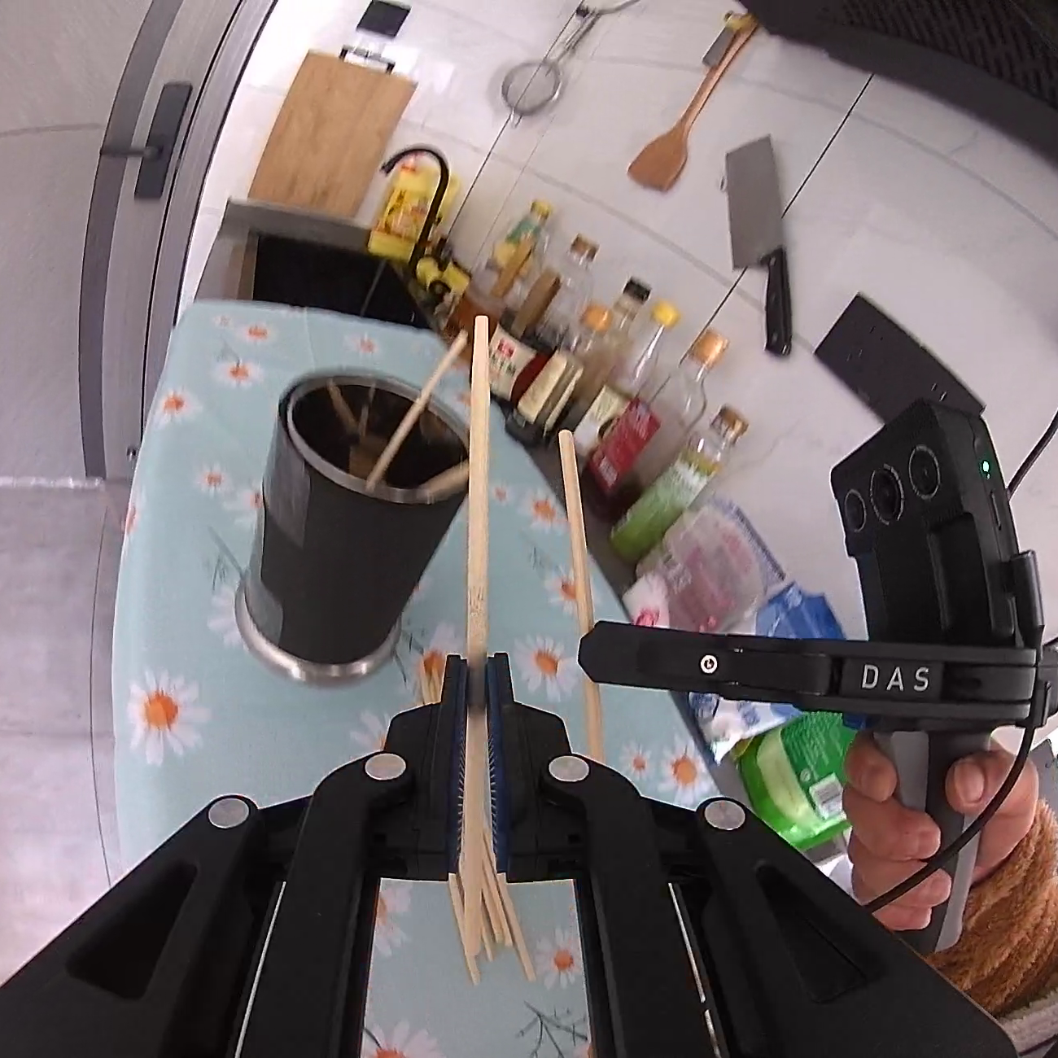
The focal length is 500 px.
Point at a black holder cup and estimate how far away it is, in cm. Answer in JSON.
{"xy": [339, 553], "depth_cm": 23.3}
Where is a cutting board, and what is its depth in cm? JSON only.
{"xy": [330, 148], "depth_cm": 78.0}
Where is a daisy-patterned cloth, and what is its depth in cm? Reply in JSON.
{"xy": [208, 725], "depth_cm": 25.3}
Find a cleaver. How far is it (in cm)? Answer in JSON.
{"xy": [755, 211], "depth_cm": 42.0}
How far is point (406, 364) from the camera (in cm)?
65.3
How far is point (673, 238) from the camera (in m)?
0.54
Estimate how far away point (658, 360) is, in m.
0.55
